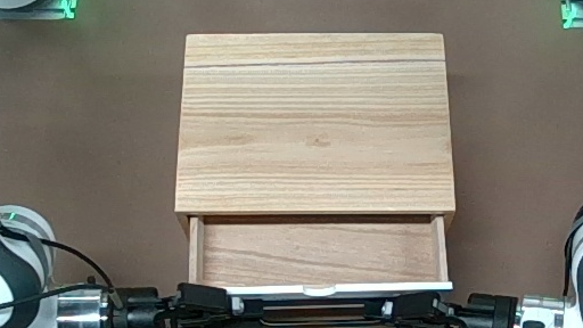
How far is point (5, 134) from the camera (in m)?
1.193
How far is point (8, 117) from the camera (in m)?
1.203
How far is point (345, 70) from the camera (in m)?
0.979
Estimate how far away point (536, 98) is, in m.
1.212
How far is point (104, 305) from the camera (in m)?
0.866
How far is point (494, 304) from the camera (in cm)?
86.7
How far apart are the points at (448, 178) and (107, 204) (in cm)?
53.5
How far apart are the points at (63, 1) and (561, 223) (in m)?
0.914
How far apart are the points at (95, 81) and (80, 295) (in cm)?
51.5
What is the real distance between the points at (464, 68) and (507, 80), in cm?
7.4
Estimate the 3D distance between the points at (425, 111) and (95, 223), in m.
0.532
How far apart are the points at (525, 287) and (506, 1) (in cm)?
51.4
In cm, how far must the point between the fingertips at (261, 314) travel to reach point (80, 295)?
21.6
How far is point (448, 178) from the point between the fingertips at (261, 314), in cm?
29.0
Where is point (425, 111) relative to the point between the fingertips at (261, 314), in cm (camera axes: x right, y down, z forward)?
20.9, -26.1, 3.6
